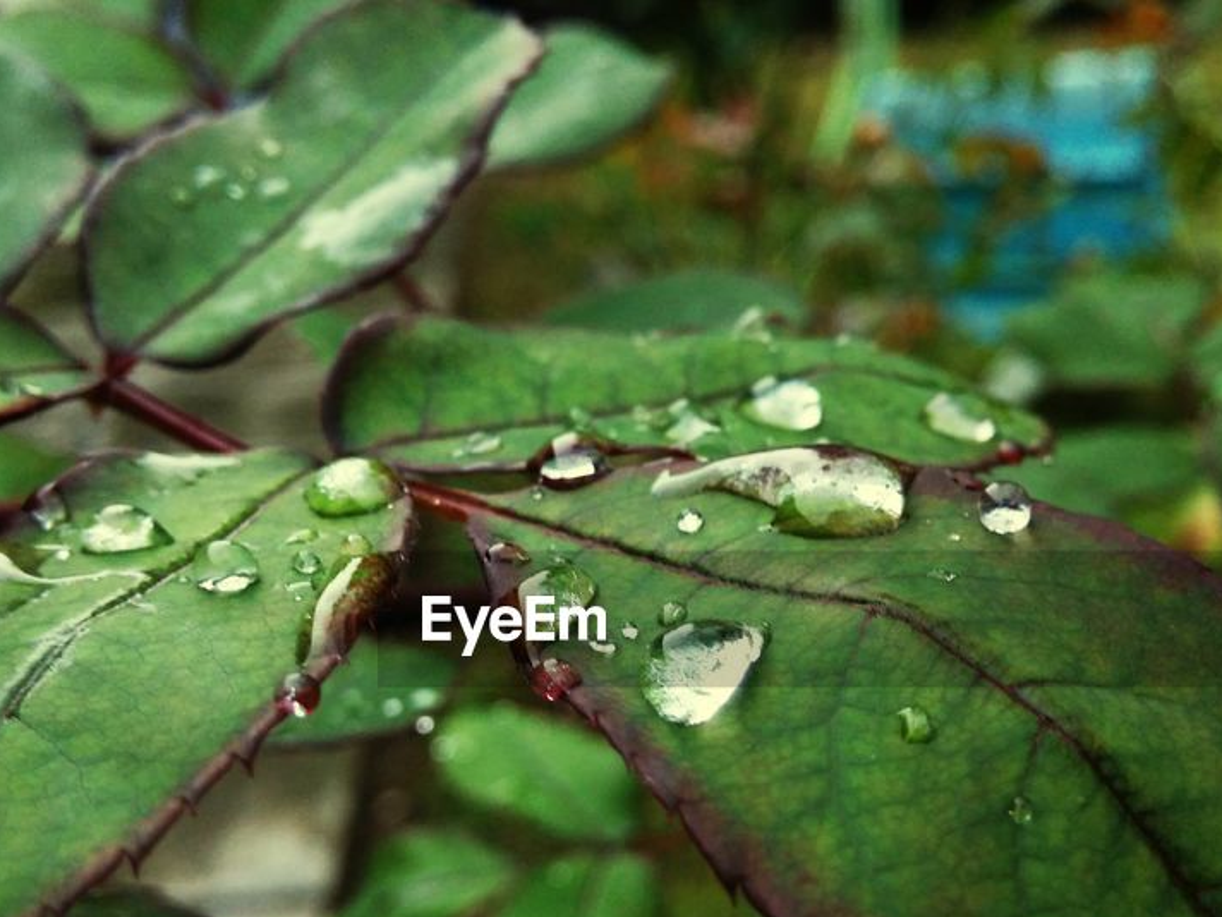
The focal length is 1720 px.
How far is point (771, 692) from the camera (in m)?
0.066
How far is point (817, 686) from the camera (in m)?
0.066
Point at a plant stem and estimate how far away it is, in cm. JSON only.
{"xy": [167, 419], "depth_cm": 9.3}
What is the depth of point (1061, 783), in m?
0.063
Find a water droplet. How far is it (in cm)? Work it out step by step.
Pixel: (807, 490)
Edge pixels: (654, 478), (903, 500)
Apparent span = √((903 - 654)² + (500 - 478)²) = 250 px
True span ≈ 1.1 cm
Distance = focal length · true span / apparent span = 1720 · 1.1 / 250 = 7.6 cm
